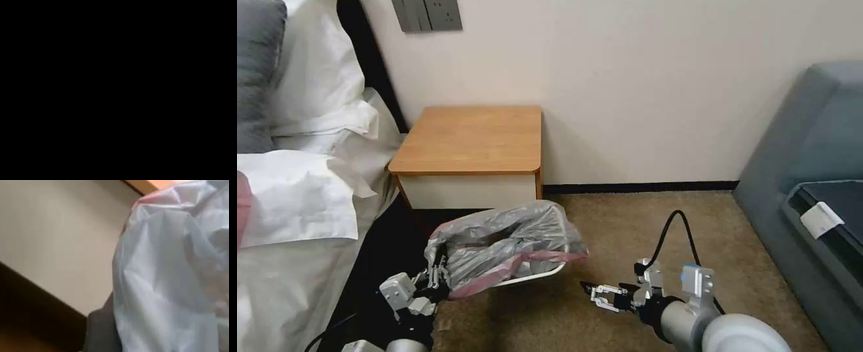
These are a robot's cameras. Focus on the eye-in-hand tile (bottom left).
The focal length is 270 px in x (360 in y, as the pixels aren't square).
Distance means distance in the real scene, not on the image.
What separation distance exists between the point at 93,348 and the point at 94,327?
0.012 meters

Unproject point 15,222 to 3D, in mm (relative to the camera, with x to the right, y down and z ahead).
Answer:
(-125, -41, 342)

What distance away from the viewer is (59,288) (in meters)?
0.364

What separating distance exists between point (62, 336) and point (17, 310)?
0.392 ft

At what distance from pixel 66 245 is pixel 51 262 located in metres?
0.028

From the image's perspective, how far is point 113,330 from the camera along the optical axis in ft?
0.379

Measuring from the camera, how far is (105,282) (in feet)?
1.175

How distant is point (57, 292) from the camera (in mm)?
366

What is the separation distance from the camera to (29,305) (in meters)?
0.678

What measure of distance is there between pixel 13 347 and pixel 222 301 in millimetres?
531

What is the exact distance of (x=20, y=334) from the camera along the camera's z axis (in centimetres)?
59.5

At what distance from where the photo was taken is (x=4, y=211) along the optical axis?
339 millimetres

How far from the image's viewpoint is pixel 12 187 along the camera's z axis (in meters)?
0.330

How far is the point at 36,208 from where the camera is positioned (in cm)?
33.5

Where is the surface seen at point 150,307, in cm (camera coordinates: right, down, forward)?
(1.4, 1.2, 10.5)

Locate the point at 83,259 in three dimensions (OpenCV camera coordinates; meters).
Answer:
(-0.040, -0.005, 0.350)

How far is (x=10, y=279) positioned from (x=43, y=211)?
39.4cm
